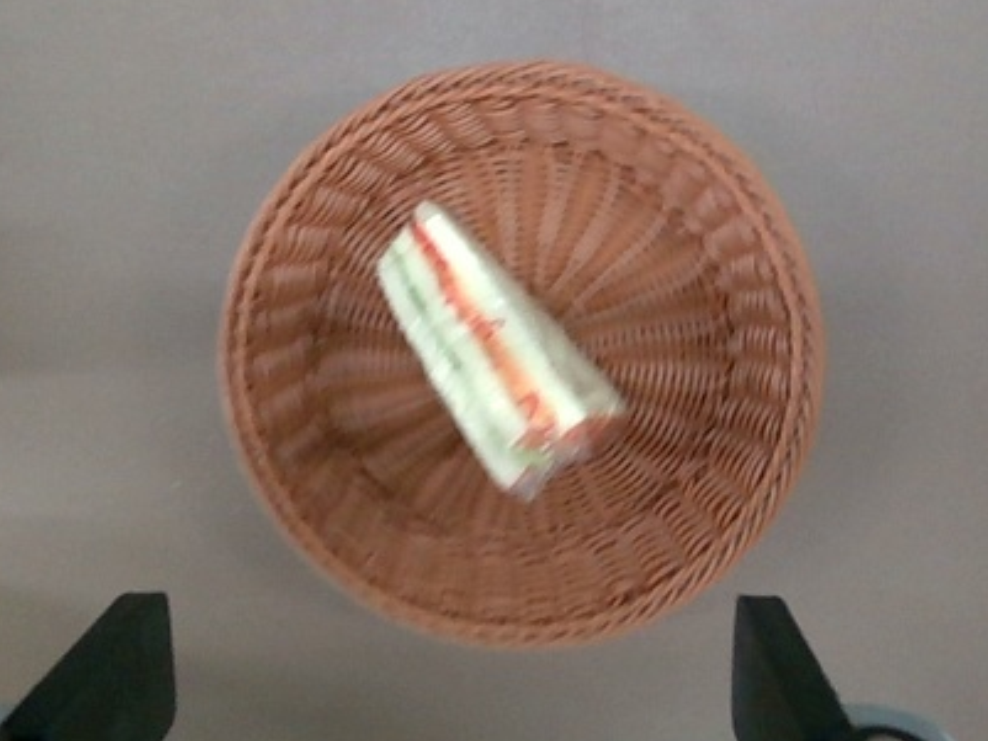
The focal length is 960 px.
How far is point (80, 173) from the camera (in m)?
0.506
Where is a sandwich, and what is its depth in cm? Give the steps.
Location: (489, 353)
Endpoints: (437, 389), (533, 301)
Size in pixels = sqrt((533 - 437)^2 + (389 - 301)^2) = 130 px
True size: about 5.8 cm
Depth = focal length * true size / size in pixels = 960 * 5.8 / 130 = 42.8 cm
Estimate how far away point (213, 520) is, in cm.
53.9
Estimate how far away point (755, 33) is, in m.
0.491
